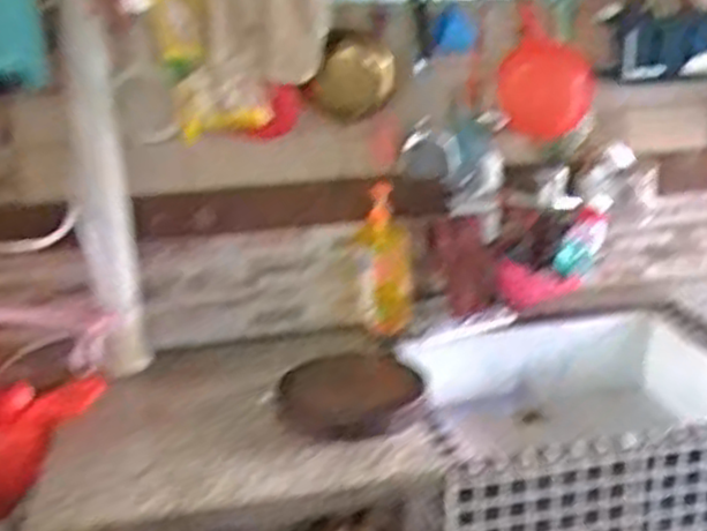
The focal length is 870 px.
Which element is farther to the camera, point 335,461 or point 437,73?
point 437,73

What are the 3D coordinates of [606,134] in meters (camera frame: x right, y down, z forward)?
(0.519, -0.269, 1.752)

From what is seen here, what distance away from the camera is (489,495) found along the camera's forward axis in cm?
132.4

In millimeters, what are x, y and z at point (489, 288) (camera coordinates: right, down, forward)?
(284, 47, 1795)

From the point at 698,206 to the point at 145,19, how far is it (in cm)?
123.4

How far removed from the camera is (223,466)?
4.445 feet

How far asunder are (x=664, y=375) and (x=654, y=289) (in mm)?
286

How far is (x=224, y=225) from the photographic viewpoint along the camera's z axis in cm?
167.5

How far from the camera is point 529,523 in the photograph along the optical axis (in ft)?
4.46

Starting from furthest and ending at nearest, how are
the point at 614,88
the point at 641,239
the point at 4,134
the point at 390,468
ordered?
1. the point at 641,239
2. the point at 614,88
3. the point at 4,134
4. the point at 390,468

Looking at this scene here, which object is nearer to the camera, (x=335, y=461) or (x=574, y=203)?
(x=335, y=461)

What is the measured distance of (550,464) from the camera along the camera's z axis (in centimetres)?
133.3

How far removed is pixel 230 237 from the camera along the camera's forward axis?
1.69m

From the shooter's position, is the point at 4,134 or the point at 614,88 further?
the point at 614,88

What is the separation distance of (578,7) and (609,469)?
0.93 meters

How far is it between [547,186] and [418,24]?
0.40m

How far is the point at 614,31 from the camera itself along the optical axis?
164.7cm

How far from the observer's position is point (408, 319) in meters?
1.81

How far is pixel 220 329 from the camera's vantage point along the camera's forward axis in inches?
72.88

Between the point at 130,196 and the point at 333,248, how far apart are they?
0.40 meters

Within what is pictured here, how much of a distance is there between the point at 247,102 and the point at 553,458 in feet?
2.52

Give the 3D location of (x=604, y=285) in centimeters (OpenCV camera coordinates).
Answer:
(58.1, 4.7, 197.4)

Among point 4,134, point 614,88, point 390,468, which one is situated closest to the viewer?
point 390,468
